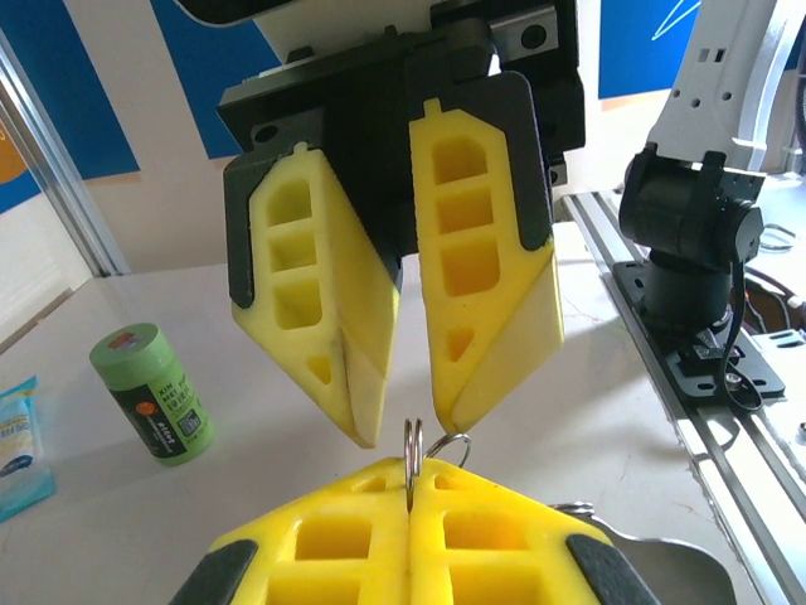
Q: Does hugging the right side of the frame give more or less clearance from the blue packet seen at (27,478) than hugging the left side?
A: more
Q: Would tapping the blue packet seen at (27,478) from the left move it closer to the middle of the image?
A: yes
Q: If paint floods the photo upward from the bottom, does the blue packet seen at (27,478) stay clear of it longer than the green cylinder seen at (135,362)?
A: no
